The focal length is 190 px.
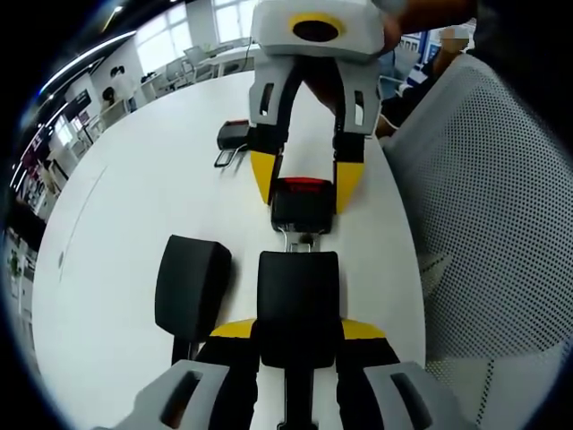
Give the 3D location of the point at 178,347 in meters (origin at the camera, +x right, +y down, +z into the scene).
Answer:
(-0.087, 0.089, 0.103)

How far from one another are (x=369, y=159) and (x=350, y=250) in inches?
4.94

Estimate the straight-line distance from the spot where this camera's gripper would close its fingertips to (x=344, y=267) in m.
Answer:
0.06

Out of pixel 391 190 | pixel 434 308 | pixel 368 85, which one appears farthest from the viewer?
pixel 391 190

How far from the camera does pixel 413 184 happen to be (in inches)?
7.41

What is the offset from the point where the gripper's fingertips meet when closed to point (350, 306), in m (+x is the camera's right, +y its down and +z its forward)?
(0.039, 0.002, 0.018)

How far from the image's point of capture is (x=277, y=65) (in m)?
0.11

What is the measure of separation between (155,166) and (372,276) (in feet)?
1.04

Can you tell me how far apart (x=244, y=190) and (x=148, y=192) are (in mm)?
147

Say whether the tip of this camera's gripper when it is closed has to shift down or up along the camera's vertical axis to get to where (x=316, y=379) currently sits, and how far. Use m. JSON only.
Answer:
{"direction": "down", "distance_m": 0.052}

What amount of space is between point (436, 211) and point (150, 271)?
11.60 inches

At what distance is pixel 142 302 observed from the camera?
0.13 m

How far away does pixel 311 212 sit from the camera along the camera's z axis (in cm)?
15.1

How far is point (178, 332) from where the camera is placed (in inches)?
4.06

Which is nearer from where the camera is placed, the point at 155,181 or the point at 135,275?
the point at 135,275

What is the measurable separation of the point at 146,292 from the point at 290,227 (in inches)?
6.15

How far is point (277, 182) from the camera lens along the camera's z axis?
0.534 ft

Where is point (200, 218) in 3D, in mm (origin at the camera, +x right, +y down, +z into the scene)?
(-96, -11, 175)

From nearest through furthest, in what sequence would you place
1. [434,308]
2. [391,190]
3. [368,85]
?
[368,85] < [434,308] < [391,190]

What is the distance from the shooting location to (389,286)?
140mm

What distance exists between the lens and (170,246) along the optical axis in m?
0.13

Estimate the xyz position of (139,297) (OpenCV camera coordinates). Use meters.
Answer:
(-0.156, 0.069, 0.134)

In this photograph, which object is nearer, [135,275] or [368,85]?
[368,85]

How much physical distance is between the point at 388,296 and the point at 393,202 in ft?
0.32

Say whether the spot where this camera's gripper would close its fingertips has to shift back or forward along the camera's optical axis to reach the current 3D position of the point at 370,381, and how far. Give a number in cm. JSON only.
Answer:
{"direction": "back", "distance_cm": 6.8}

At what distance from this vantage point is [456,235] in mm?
130

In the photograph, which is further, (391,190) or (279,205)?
(391,190)
